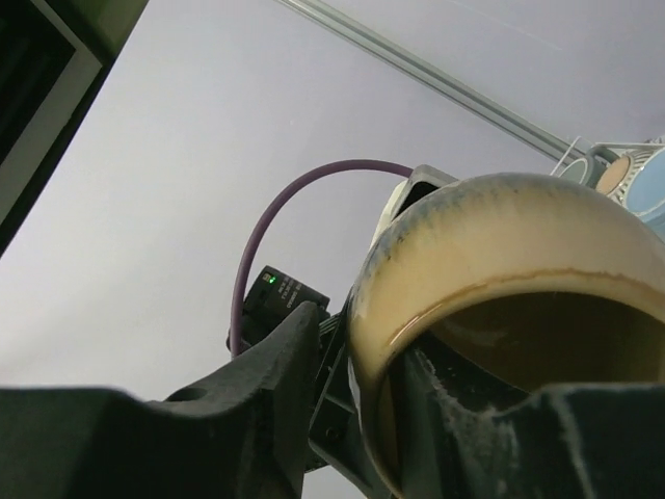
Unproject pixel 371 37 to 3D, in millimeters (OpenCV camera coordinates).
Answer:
(76, -408, 866)

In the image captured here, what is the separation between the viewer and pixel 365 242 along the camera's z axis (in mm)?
868

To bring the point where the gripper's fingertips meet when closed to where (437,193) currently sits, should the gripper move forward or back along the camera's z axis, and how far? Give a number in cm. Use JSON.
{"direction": "back", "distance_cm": 2.6}

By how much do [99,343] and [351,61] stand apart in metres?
0.71

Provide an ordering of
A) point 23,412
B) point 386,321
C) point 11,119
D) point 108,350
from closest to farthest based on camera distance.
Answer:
point 23,412
point 386,321
point 108,350
point 11,119

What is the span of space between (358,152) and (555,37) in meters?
0.38

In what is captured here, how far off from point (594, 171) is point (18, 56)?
2.57m

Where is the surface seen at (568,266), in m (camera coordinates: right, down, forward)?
(0.048, 0.003, 0.088)

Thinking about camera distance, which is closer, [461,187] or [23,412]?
[23,412]

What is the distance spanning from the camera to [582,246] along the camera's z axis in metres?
0.09

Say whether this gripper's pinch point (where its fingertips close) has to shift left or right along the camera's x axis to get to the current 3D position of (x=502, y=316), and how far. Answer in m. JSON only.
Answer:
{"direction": "right", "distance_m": 0.054}

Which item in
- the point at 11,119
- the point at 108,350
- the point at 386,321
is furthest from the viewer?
the point at 11,119

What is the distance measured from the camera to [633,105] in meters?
0.70

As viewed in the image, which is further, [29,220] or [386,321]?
[29,220]

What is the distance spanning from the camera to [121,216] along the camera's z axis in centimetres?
84.4

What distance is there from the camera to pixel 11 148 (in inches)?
86.58

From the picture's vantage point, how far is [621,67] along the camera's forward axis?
24.95 inches

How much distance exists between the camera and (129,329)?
0.83 meters

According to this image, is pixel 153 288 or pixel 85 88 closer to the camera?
pixel 153 288

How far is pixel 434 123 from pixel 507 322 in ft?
2.61

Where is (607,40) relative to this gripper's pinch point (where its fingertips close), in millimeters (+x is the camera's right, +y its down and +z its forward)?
(375, -311, 454)

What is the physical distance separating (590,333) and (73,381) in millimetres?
902

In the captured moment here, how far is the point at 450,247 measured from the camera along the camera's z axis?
0.10m

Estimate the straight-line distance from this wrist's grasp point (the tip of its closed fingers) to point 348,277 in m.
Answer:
0.71

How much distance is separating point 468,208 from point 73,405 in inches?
3.67

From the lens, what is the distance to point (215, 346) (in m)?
0.84

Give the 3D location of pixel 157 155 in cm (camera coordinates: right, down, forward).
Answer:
(-32.5, -17.5, 85.4)
